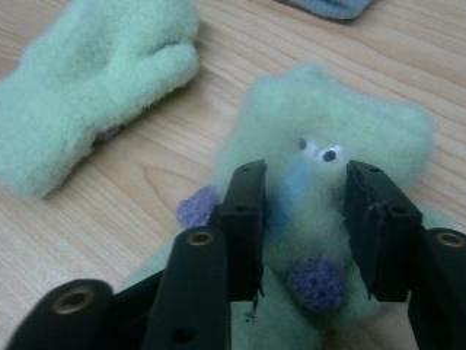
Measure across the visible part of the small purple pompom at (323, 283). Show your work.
Real span ≈ 1.3 cm
Edge pixels: (297, 299), (340, 273)
Apparent span = √((340 - 297)² + (299 - 273)²) = 50 px
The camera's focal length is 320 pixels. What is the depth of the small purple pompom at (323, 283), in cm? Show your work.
Distance = focal length × real span / apparent span = 320 × 1.3 / 50 = 8.3 cm
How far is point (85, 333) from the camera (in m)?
0.047
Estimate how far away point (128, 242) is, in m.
0.117
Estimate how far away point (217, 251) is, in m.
0.063
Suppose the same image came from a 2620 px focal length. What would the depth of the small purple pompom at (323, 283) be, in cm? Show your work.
Distance = focal length × real span / apparent span = 2620 × 1.3 / 50 = 68.1 cm
